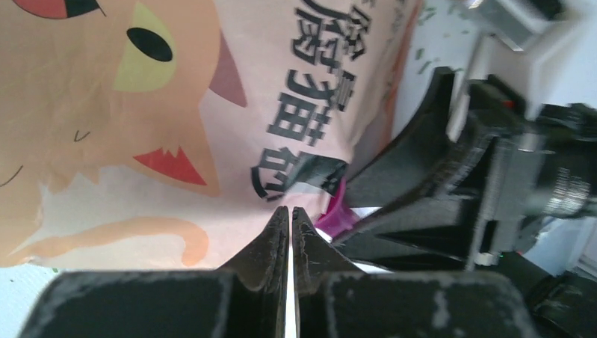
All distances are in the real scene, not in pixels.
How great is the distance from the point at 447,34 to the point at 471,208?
5.69 inches

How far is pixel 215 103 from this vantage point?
114mm

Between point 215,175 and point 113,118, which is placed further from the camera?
point 215,175

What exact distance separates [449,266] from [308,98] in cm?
13.6

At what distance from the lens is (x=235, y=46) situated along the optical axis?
0.11m

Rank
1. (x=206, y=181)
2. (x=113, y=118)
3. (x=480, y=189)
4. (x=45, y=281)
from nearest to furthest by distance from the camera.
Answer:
1. (x=113, y=118)
2. (x=206, y=181)
3. (x=480, y=189)
4. (x=45, y=281)

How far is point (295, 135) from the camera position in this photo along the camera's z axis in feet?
0.43

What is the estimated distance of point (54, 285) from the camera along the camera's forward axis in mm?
33

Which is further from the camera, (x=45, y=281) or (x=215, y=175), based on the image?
(x=45, y=281)

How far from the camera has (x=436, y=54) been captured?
0.804 ft

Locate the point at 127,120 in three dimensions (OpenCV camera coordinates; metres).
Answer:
(-0.056, -0.016, 0.104)

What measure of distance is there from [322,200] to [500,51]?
0.12m

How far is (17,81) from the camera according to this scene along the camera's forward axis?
3.48 inches

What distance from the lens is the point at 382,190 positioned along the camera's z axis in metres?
0.25

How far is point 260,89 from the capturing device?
118 millimetres

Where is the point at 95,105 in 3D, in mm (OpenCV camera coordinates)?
(-64, -20, 99)

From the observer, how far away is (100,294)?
32 millimetres

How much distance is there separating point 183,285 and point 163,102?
0.09m

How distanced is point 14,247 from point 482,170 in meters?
0.20

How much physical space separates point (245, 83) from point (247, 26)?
0.02 meters

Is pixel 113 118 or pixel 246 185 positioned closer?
pixel 113 118

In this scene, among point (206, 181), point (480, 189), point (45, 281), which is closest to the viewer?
point (206, 181)

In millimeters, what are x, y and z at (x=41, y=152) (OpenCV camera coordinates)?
(-81, -5, 99)
